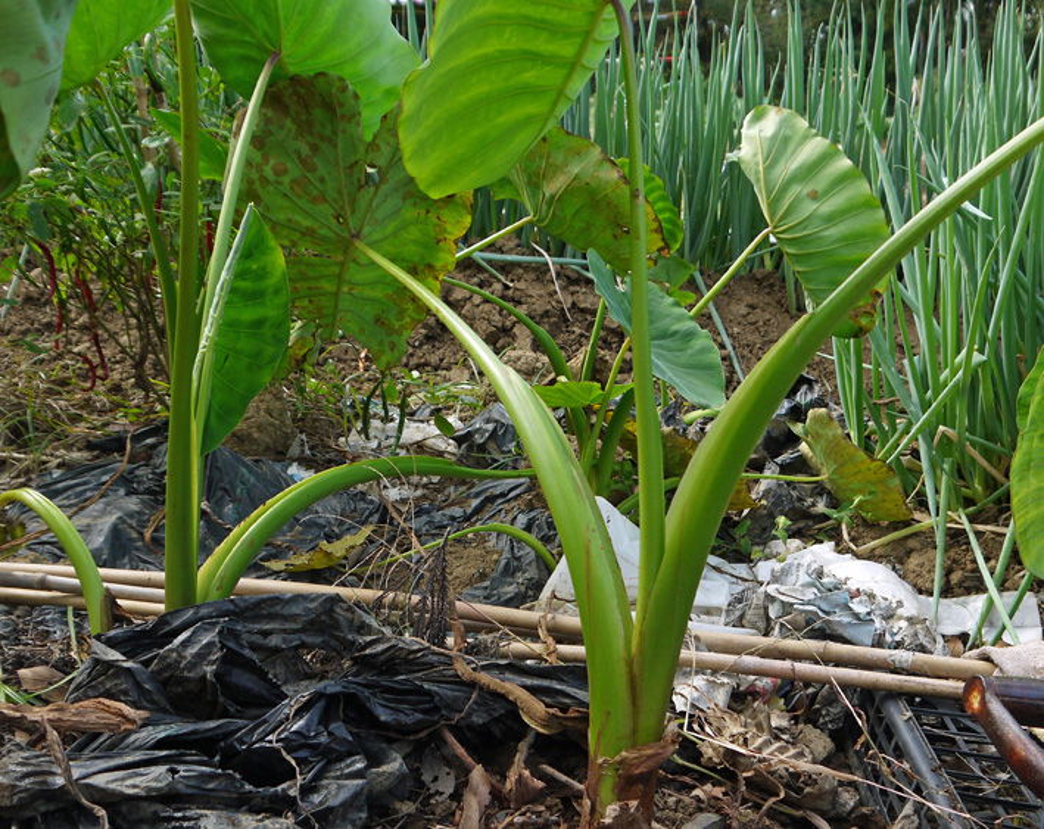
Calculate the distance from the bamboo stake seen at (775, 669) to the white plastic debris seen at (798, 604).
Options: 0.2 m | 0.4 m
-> 0.2 m
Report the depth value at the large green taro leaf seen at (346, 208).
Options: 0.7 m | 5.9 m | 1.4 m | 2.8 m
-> 1.4 m
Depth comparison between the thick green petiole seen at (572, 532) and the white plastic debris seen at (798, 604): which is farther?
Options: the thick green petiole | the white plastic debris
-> the white plastic debris
